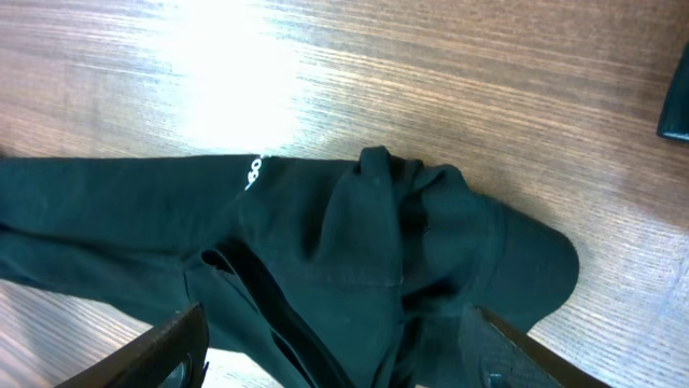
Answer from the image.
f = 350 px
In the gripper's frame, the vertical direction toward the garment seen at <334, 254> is down.
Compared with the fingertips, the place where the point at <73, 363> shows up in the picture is lower.
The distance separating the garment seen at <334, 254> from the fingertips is 10.7 cm.
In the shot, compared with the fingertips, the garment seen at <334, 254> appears higher.
